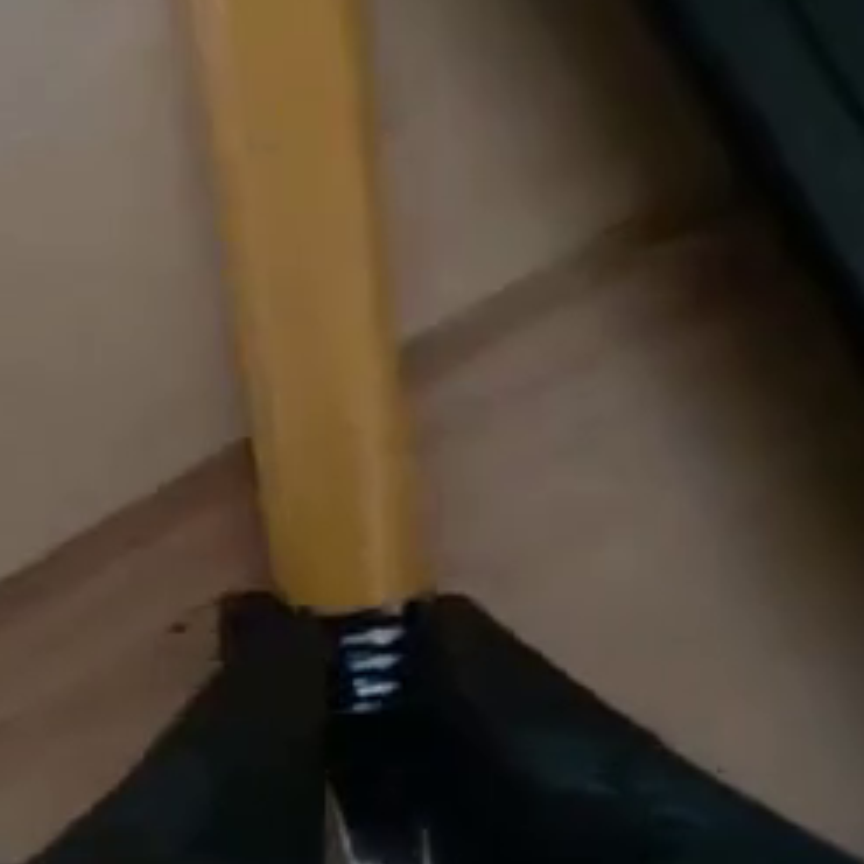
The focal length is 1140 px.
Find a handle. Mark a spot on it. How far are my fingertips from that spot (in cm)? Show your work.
Where the fingertips would meet: pixel (381, 659), depth ≈ 11.0 cm
Handle: pixel (334, 323), depth ≈ 10.1 cm
Forward = object depth − fingertip depth = 10.1 − 11.0 = -0.9 cm
Right of the fingertips ≈ -0.5 cm
Down from the fingertips ≈ -3.1 cm
Total distance = √(forward² + right² + down²) = √((-0.9)² + (-0.5)² + (-3.1)²) = 3.3 cm
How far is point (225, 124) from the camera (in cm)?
10.2
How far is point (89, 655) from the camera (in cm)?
10.9
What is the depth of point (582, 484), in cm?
10.9
